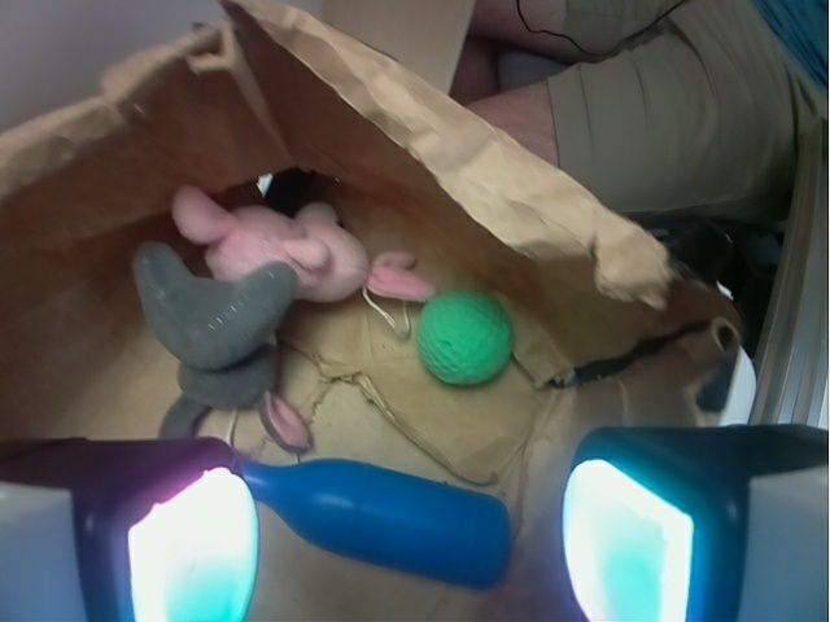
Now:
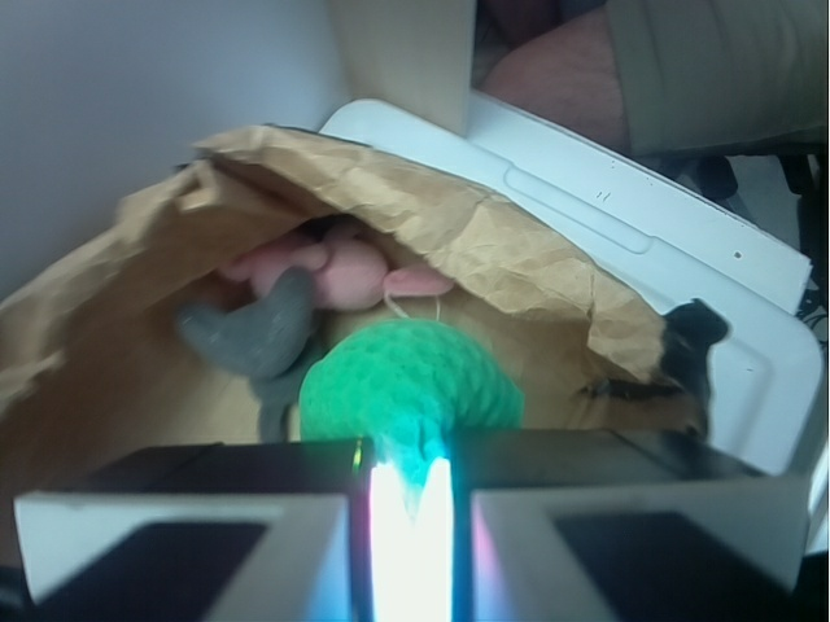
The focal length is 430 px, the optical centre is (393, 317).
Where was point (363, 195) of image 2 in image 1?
[386, 102]
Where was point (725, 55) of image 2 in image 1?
[648, 133]
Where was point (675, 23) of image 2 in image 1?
[607, 101]
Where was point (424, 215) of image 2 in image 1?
[442, 135]
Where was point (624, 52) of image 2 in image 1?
[562, 119]
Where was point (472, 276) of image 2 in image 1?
[479, 205]
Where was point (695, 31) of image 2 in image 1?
[624, 110]
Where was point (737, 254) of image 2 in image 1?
hidden
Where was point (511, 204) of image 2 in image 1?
[520, 144]
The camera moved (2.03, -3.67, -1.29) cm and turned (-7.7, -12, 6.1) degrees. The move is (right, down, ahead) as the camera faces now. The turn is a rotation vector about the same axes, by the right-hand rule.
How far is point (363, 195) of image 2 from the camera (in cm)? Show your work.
Same point in image 1: (386, 102)
Lens distortion: small
With the camera's turn undone = (386, 102) rotated by (7.7, 12, -6.1) degrees = (452, 18)
Disparity in y = 18 − 195 = -177 px
Pixels from centre = 18 − 317 = -299 px
Depth = (focal length × move down − pixels from centre × move ahead) / disparity = (430 × (-3.67) − (-299) × (-1.29)) / (-177) = (-1578.1 − 385.71) / (-177) = -1963.81 / (-177) = 11.1 cm
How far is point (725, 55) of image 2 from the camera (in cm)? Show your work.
Same point in image 1: (648, 133)
Lens distortion: too large to triangulate
Estimated depth ≈ 34.0 cm
